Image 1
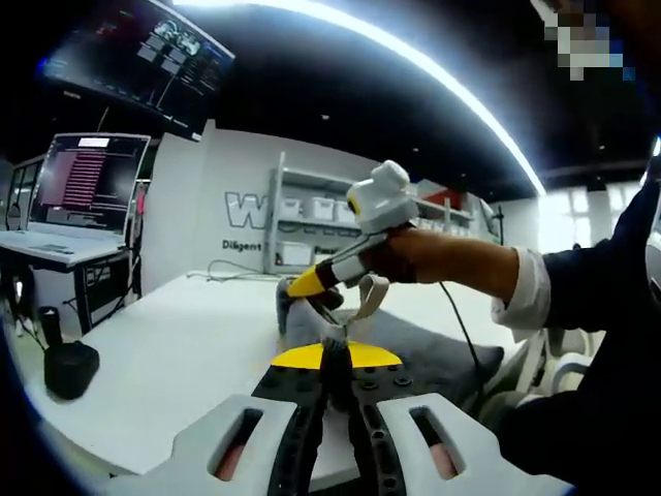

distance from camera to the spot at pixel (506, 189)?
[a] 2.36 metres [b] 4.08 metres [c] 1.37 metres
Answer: [b] 4.08 metres
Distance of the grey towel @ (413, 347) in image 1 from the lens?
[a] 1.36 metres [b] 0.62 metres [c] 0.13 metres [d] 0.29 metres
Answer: [d] 0.29 metres
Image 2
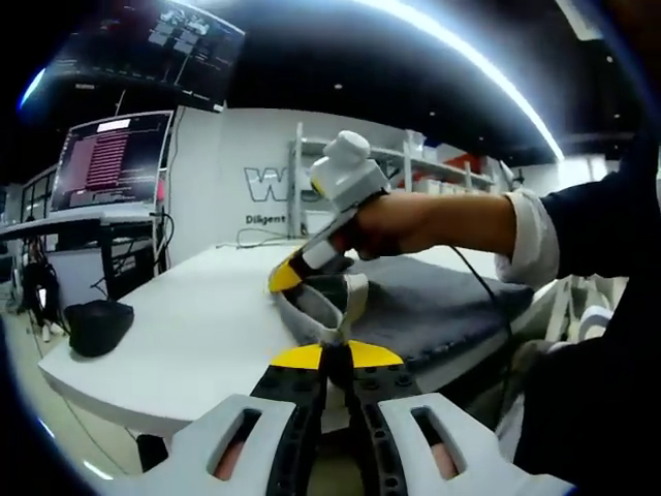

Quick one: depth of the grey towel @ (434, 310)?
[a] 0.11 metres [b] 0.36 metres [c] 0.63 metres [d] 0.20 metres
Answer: [d] 0.20 metres
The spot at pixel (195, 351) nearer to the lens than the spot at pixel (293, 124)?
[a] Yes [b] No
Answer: [a] Yes
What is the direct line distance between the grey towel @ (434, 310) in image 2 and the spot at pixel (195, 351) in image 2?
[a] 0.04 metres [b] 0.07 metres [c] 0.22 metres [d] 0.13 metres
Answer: [c] 0.22 metres
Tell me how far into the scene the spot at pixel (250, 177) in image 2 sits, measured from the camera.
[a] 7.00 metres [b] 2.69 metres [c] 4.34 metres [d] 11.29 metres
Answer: [b] 2.69 metres
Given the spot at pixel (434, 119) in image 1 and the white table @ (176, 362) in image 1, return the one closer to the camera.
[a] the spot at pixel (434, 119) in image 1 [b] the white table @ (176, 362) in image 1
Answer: [b] the white table @ (176, 362) in image 1
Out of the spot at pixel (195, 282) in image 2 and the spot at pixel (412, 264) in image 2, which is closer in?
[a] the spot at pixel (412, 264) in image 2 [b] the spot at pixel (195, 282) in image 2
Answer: [b] the spot at pixel (195, 282) in image 2
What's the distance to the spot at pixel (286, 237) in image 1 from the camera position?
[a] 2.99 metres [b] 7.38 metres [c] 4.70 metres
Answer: [a] 2.99 metres
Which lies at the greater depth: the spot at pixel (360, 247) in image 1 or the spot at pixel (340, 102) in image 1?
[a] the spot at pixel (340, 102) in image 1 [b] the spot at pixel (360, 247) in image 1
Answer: [a] the spot at pixel (340, 102) in image 1
